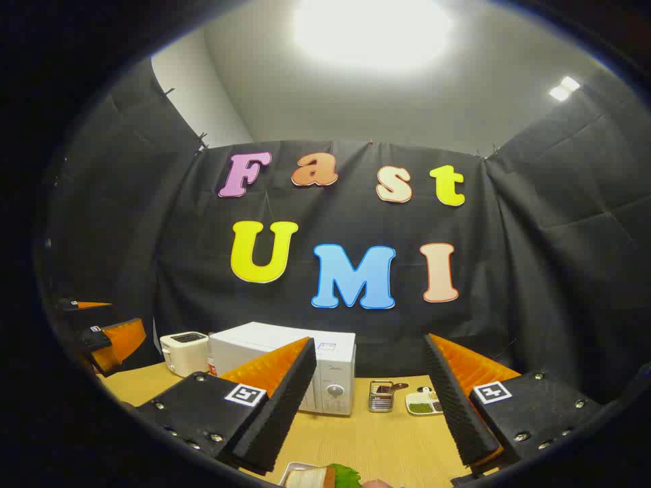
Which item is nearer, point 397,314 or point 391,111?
point 397,314

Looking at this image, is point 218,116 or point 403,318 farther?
point 218,116

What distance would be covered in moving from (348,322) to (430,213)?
0.676 m

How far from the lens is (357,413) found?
0.449 meters

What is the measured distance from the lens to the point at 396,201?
3.158 feet

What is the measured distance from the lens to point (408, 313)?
0.805 meters

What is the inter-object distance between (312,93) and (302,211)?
68.56 inches

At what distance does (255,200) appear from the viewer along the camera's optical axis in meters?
1.035

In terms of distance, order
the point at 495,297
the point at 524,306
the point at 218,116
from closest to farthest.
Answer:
the point at 524,306, the point at 495,297, the point at 218,116

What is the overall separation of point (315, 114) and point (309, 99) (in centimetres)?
22.4

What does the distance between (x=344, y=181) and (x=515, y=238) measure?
878 millimetres

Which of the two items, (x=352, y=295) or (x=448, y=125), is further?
(x=448, y=125)

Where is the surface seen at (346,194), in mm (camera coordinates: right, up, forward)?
(96, 268, 1001)

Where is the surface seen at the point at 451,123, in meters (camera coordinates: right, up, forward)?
(1.254, 1.500, 1.700)

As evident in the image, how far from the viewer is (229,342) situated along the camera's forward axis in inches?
20.73

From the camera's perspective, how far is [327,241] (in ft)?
3.083

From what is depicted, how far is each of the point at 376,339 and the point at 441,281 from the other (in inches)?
15.59

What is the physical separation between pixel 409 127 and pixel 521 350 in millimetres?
2455

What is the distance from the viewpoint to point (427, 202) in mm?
946

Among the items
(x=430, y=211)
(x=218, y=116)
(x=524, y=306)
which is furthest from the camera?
(x=218, y=116)

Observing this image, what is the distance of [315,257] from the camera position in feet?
3.032

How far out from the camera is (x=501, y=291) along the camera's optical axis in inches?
28.13

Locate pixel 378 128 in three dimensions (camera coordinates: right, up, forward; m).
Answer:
(0.521, 1.484, 2.075)
